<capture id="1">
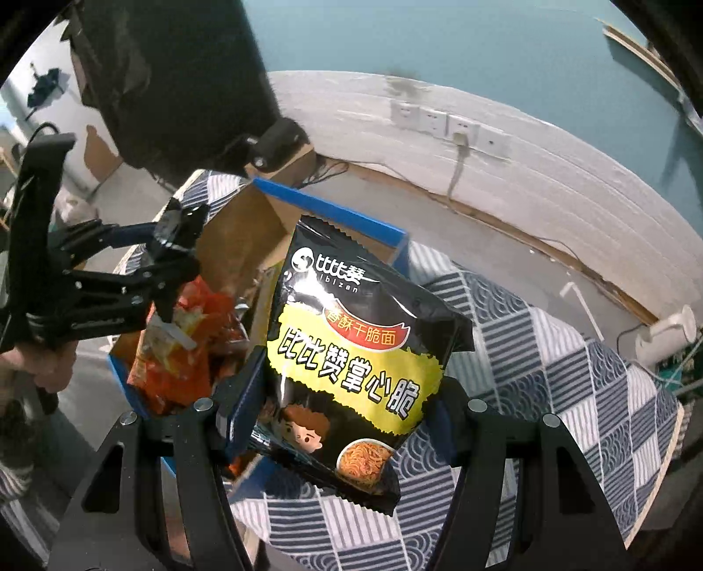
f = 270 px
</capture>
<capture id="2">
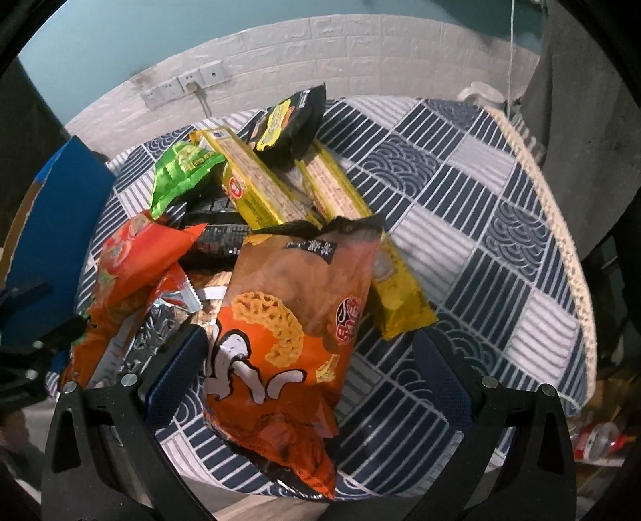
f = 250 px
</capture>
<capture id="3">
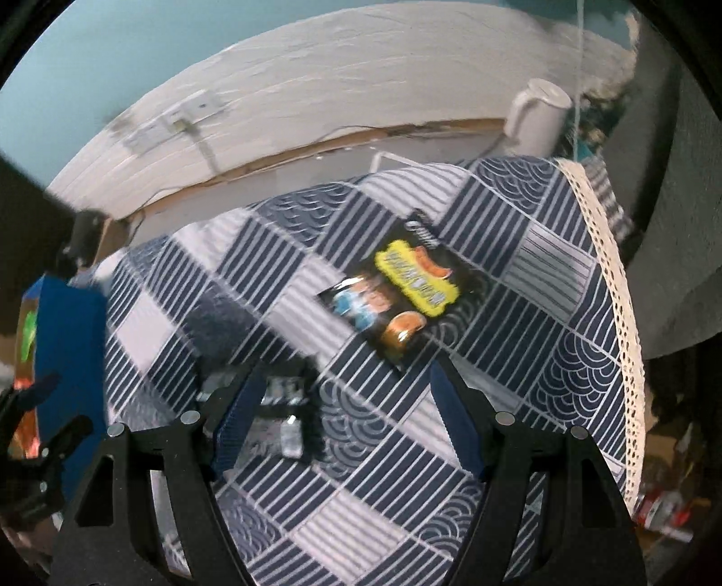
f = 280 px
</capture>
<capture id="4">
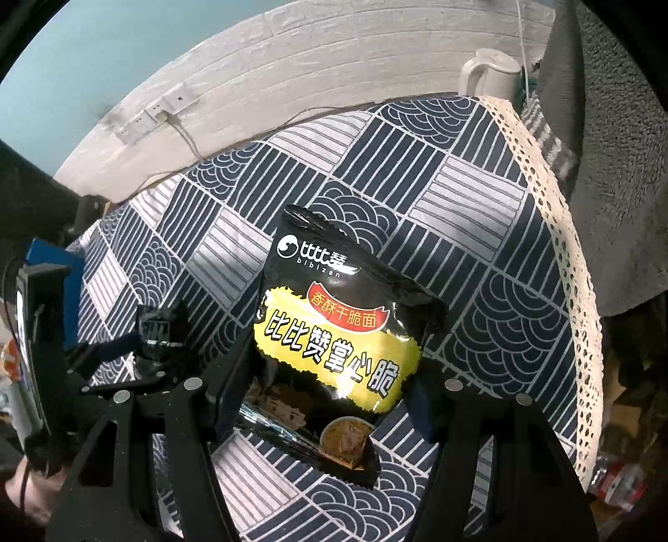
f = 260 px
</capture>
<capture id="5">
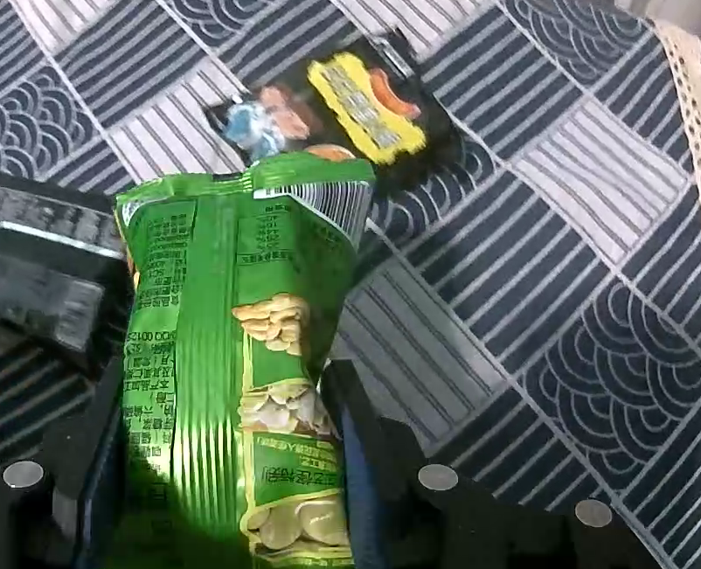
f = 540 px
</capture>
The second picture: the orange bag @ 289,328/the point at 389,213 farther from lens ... The point at 389,213
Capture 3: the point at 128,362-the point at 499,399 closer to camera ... The point at 499,399
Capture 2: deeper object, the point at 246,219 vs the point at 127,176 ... The point at 127,176
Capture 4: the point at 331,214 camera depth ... 20.3 cm
